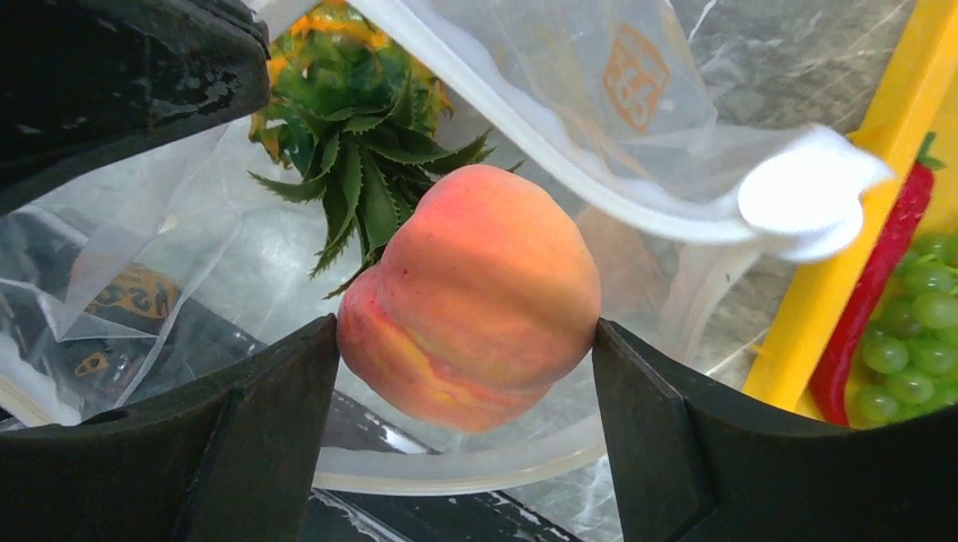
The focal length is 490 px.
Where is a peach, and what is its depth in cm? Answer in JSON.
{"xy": [470, 311], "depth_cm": 12.2}
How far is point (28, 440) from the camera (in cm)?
4.6
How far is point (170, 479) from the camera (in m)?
0.067
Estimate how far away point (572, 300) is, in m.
0.128
